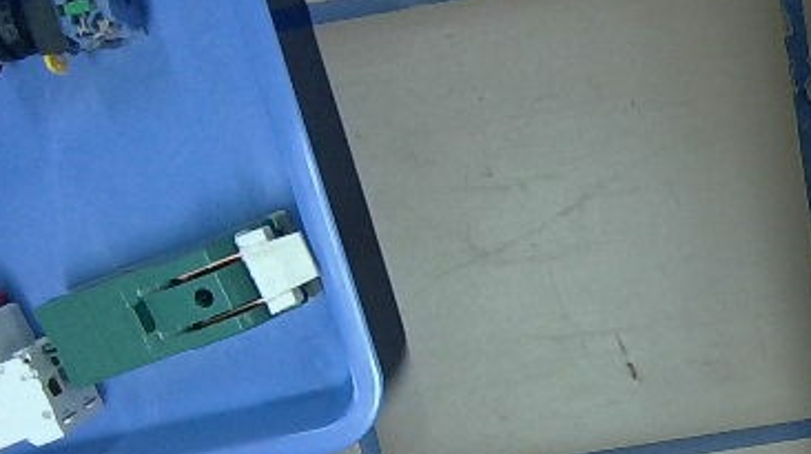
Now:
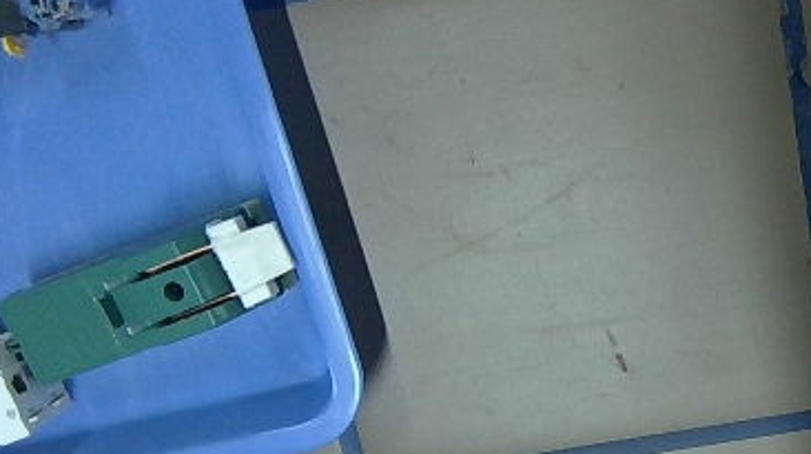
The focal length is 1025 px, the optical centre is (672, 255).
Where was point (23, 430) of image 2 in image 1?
[58, 431]
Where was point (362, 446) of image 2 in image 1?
[381, 450]
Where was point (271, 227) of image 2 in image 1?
[297, 236]
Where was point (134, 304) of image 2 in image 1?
[165, 310]
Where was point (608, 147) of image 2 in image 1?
[620, 161]
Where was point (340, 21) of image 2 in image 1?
[363, 41]
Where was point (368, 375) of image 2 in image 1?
[388, 380]
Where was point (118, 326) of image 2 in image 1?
[150, 331]
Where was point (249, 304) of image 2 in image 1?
[275, 310]
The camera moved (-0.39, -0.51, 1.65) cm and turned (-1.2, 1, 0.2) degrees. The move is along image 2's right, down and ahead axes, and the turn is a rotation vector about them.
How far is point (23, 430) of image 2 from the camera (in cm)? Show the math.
Same point in image 1: (58, 431)
Lens distortion: small
Without the rotation = (58, 431) rotated by (1.2, -1, -0.2) degrees = (36, 413)
Disparity in y = 413 − 430 = -17 px
Pixels from centre = 413 − 255 = 158 px
Depth = (focal length × move down − pixels from centre × move ahead) ÷ disparity = (1025 × (-0.51) − 158 × 1.65) ÷ (-17) = (-522.75 − 260.7) ÷ (-17) = -783.45 ÷ (-17) = 46.1 cm
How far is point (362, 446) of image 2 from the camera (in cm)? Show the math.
Same point in image 1: (381, 450)
Lens distortion: small
Without the rotation = (381, 450) rotated by (1.2, -1, -0.2) degrees = (363, 430)
Disparity in y = 430 − 446 = -16 px
Pixels from centre = 430 − 255 = 175 px
Depth = (focal length × move down − pixels from centre × move ahead) ÷ disparity = (1025 × (-0.51) − 175 × 1.65) ÷ (-16) = (-522.75 − 288.75) ÷ (-16) = -811.5 ÷ (-16) = 50.7 cm
